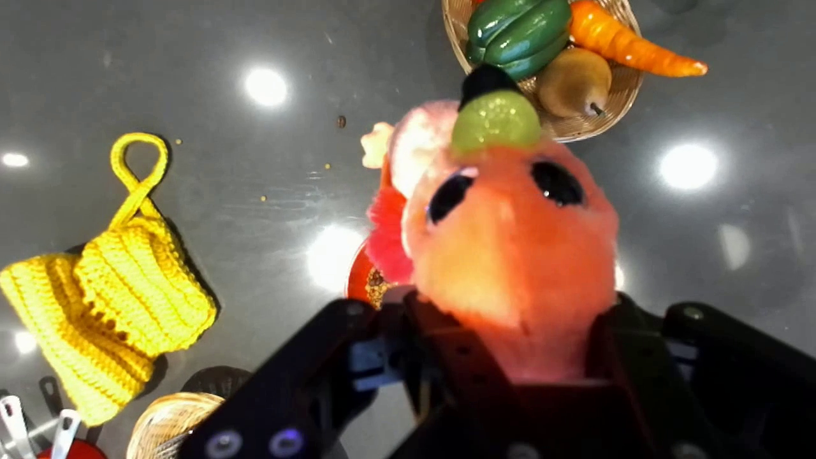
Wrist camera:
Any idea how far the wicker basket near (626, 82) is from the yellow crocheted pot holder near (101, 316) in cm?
The segment joining the wicker basket near (626, 82) and the yellow crocheted pot holder near (101, 316) has a length of 58.3 cm.

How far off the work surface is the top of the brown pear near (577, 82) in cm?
The top of the brown pear near (577, 82) is 10.0 cm above the work surface.

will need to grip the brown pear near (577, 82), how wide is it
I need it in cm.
To fit around the brown pear near (577, 82), the fingers should spread 6.5 cm.

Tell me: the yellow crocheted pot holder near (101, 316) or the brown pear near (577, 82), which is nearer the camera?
The nearer to the camera, of the yellow crocheted pot holder near (101, 316) and the brown pear near (577, 82), is the brown pear.

